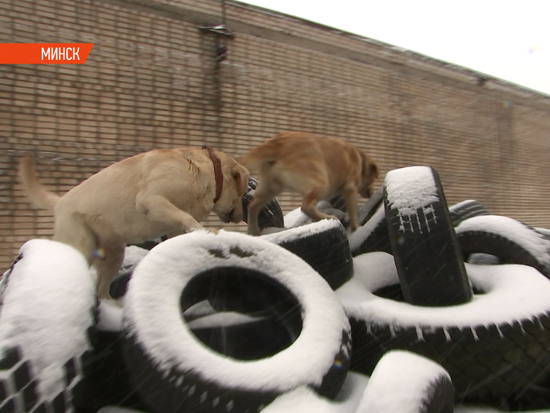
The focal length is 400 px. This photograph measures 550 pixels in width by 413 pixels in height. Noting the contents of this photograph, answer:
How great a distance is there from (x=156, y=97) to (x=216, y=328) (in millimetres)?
4511

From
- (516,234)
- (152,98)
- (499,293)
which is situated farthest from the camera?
(152,98)

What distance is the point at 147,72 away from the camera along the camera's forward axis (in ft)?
18.5

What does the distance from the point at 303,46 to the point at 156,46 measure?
2.60 meters

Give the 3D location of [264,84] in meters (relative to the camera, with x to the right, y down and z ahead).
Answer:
(-0.17, -1.97, 6.56)

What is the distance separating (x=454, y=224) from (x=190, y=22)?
194 inches

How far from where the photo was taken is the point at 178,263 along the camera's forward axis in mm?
1659

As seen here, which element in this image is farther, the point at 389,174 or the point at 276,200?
the point at 276,200

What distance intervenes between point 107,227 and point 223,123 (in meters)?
4.03

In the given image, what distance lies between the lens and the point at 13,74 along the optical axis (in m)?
4.89

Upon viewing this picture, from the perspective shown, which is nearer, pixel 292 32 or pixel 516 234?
pixel 516 234

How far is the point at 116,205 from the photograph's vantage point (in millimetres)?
2284

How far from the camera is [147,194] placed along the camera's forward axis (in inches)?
87.4

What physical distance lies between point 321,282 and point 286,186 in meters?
1.38

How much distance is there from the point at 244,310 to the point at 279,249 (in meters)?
0.39

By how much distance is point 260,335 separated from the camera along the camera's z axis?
1980 millimetres

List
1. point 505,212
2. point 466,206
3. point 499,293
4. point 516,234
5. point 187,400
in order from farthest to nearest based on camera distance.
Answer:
1. point 505,212
2. point 466,206
3. point 516,234
4. point 499,293
5. point 187,400

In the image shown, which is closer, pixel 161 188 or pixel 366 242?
pixel 161 188

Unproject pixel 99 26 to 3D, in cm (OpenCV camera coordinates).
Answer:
(-228, -235, 543)

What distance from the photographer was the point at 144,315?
1.42m

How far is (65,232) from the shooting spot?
7.57 feet

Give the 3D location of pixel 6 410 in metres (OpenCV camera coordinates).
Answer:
(-0.76, 0.58, 1.19)

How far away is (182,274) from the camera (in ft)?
5.40
